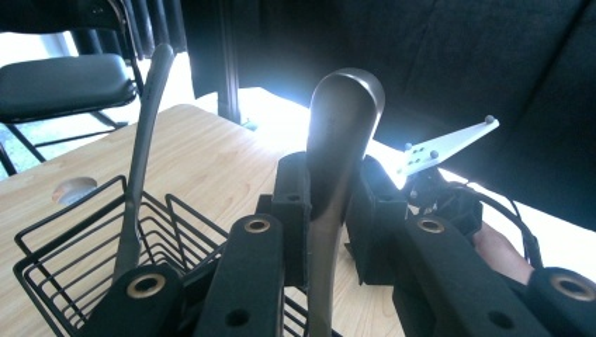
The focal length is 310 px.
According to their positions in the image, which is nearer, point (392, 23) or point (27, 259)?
point (27, 259)

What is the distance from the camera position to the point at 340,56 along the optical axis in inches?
47.47

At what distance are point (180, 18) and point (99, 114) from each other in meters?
1.00

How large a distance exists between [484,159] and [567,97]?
28.3cm

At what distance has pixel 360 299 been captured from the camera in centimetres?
30.6

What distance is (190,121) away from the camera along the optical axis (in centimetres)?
52.6

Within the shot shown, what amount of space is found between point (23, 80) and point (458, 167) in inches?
57.71

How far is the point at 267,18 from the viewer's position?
134.9cm

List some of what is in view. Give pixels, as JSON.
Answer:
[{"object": "metal utensil", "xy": [339, 132]}]

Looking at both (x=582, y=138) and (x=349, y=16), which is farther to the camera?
(x=349, y=16)

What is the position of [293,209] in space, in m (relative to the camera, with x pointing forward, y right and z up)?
(0.077, -0.001, -0.010)

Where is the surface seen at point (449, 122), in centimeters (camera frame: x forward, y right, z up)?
(105.5, 52.4, 16.0)

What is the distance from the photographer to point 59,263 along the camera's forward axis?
0.31 metres

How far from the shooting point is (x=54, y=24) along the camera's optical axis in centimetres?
75.1

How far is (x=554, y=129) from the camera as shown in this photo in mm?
885

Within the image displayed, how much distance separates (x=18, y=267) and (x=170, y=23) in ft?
7.69

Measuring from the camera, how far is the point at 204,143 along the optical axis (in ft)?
1.58

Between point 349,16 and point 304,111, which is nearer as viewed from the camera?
point 349,16
